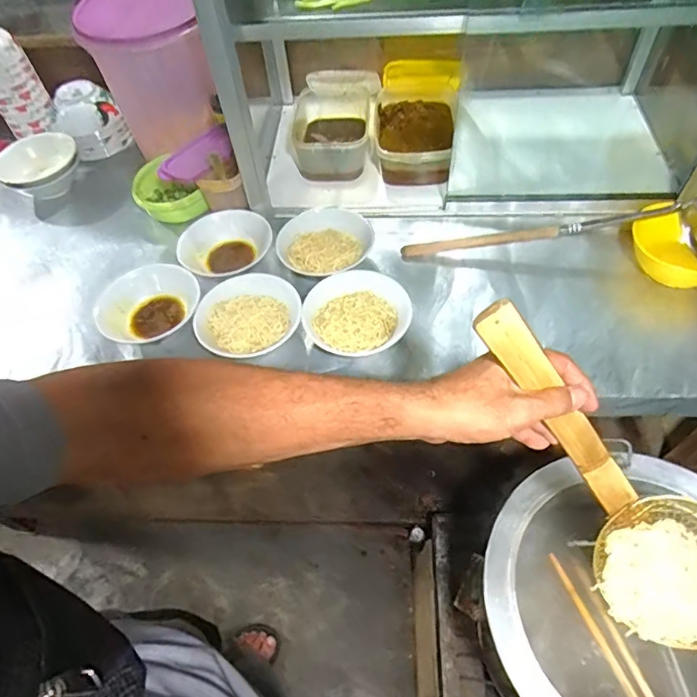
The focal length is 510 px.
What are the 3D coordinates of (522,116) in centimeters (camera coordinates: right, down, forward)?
(36.8, -49.1, 107.6)

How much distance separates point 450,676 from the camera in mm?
924

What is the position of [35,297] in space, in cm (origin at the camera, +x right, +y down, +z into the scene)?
(-55.1, -9.0, 89.6)

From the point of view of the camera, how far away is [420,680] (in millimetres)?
1150

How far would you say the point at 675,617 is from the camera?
53.7cm

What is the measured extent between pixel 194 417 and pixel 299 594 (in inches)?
46.50

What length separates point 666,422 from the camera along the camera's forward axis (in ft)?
3.268

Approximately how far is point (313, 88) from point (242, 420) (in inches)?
33.93

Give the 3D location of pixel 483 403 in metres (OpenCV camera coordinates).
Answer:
(0.102, 0.042, 0.385)

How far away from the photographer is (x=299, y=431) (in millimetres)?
365

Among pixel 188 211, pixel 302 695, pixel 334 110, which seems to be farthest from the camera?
pixel 302 695

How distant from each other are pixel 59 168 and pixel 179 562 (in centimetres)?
103.3

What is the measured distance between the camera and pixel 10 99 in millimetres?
1089

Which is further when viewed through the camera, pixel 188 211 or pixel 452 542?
pixel 452 542

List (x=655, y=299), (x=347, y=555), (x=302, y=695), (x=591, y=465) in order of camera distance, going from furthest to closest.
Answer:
1. (x=347, y=555)
2. (x=302, y=695)
3. (x=655, y=299)
4. (x=591, y=465)

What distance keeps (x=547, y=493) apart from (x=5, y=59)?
132.4 cm

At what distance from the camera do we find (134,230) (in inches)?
37.75

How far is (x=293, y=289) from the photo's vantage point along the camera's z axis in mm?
786

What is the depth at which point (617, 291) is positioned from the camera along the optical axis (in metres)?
0.814

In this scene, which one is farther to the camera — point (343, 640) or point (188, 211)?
point (343, 640)

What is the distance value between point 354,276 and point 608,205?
459 mm

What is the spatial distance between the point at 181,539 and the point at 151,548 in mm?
82

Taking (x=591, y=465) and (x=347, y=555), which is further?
(x=347, y=555)
